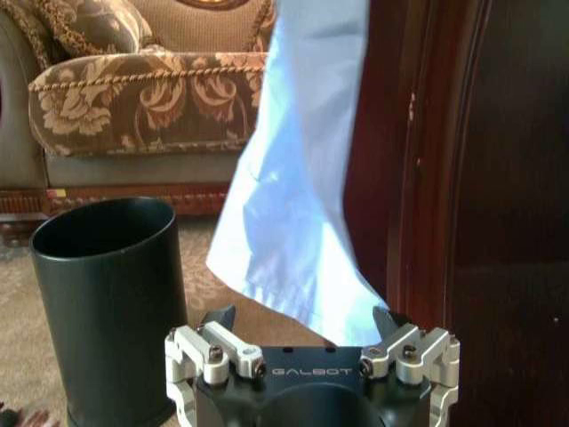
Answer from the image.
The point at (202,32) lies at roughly 1.603 m from the camera.
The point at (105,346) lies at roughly 0.448 m from the camera.
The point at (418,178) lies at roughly 0.328 m from the camera.
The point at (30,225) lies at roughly 0.985 m from the camera.
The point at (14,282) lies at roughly 0.853 m from the camera.
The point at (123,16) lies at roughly 1.120 m from the camera.
